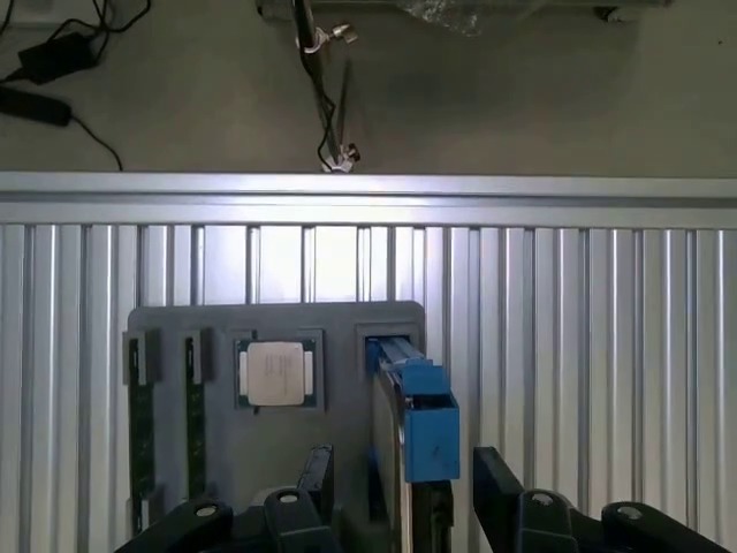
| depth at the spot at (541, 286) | 12.8 in |
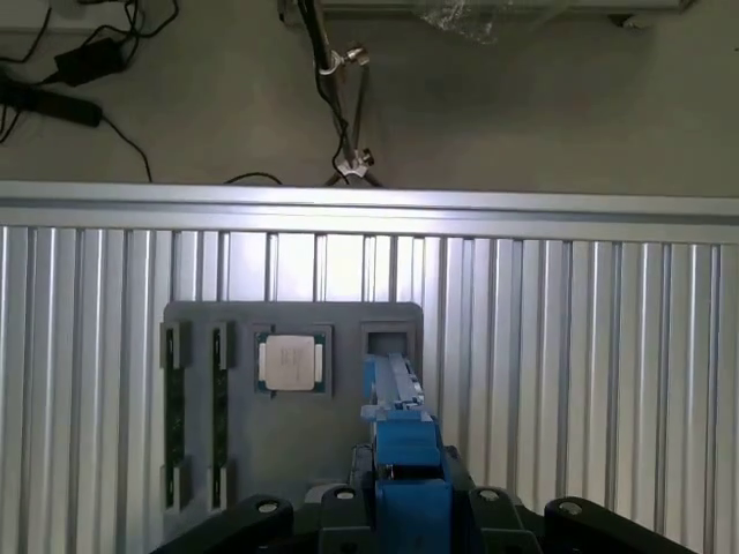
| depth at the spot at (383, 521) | 4.5 in |
